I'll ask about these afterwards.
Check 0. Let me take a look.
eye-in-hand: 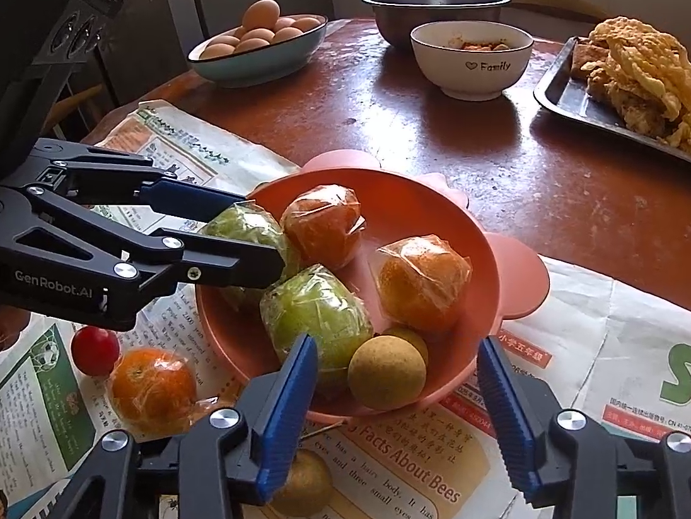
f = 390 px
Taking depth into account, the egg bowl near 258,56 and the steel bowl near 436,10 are 19.9 cm apart.
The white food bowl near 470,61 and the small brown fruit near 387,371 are 26.1 cm apart.
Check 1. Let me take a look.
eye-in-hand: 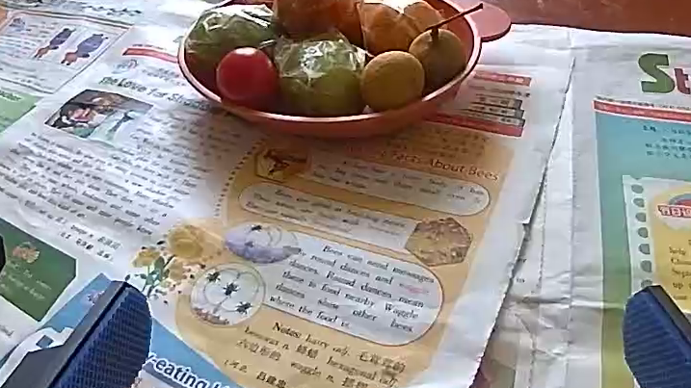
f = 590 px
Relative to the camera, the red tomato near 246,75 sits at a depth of 25.2 cm.
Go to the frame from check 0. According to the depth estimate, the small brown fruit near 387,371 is 12.0 cm from the camera.
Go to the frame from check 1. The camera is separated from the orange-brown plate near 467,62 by 26.3 cm.
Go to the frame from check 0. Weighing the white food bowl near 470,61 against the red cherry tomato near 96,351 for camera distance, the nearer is the red cherry tomato.
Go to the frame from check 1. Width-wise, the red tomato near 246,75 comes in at 2.8 cm.
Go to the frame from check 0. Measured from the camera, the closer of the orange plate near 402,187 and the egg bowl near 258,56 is the orange plate.
